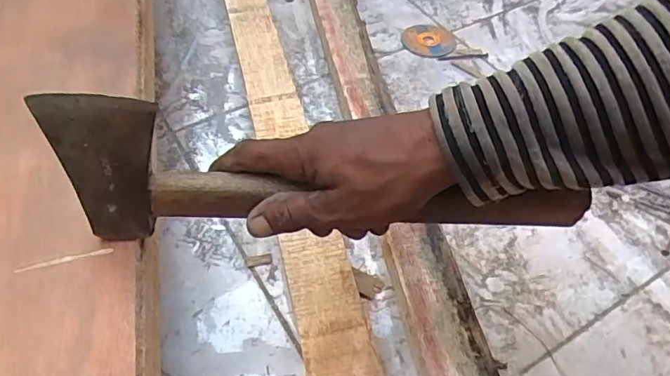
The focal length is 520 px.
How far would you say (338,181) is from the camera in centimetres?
29.6

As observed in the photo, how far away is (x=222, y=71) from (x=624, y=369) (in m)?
0.516

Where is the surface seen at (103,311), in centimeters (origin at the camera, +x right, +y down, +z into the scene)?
(-14.0, 7.5, 31.5)

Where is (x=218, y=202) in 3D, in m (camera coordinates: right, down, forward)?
(-0.074, 0.009, 0.330)

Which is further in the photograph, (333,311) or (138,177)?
(333,311)

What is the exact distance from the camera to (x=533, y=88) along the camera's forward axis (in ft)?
0.883

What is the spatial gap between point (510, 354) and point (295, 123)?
0.293 metres

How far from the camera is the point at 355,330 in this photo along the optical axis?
1.307 feet

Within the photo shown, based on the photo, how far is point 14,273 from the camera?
332 millimetres

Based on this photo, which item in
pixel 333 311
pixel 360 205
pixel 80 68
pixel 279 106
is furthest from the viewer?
pixel 279 106

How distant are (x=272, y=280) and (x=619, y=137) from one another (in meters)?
0.304

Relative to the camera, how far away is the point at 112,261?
33.5 cm

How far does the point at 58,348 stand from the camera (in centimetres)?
30.3

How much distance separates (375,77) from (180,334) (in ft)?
1.098

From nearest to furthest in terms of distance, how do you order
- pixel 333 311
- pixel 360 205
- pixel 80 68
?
pixel 360 205 → pixel 333 311 → pixel 80 68

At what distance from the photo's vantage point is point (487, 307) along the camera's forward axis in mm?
456

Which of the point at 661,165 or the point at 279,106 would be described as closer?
the point at 661,165

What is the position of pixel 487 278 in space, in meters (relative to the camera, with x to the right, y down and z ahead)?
(0.139, 0.083, 0.476)

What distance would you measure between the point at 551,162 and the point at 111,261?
272 mm

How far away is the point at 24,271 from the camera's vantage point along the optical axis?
0.333 meters

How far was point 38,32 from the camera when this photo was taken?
47.7cm

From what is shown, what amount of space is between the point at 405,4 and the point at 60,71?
487mm

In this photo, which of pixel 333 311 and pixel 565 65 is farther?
pixel 333 311
